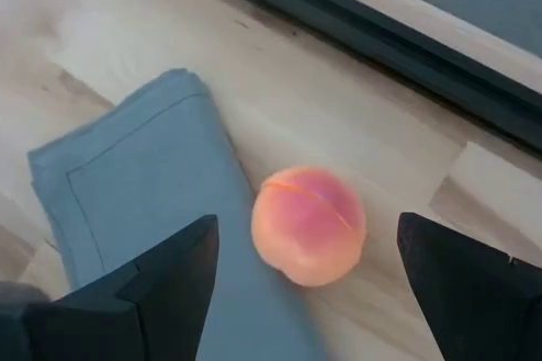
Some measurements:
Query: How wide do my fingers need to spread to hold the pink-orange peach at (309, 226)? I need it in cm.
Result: Best guess: 5.3 cm.
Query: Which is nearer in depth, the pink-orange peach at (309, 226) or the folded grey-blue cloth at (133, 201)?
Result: That's the pink-orange peach.
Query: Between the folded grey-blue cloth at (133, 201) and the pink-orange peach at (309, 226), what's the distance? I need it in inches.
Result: Around 4.1 in, point to point.
